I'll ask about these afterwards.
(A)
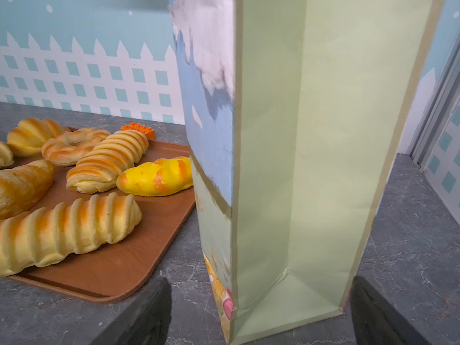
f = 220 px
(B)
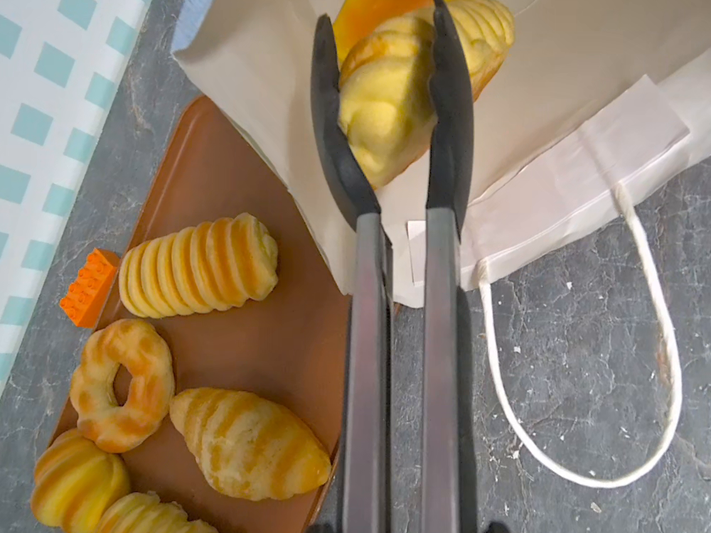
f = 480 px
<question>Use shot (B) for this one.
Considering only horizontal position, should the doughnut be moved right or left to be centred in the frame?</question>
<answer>right</answer>
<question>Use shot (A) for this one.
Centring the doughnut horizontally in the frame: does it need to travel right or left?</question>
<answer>right</answer>
